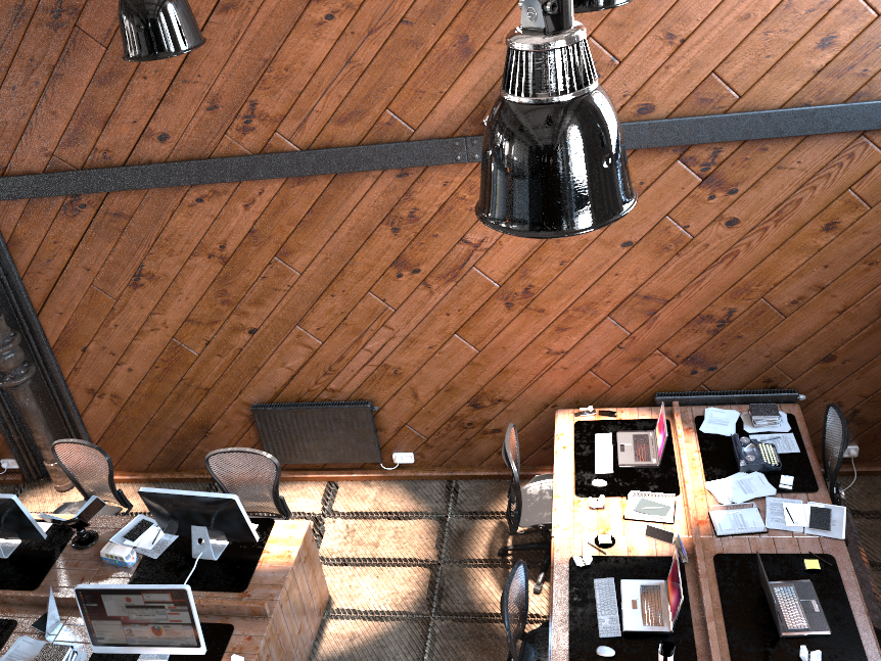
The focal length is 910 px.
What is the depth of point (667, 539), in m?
5.55
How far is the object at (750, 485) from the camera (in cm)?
591.1
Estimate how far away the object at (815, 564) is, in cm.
531.3
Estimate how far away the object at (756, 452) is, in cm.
609.5
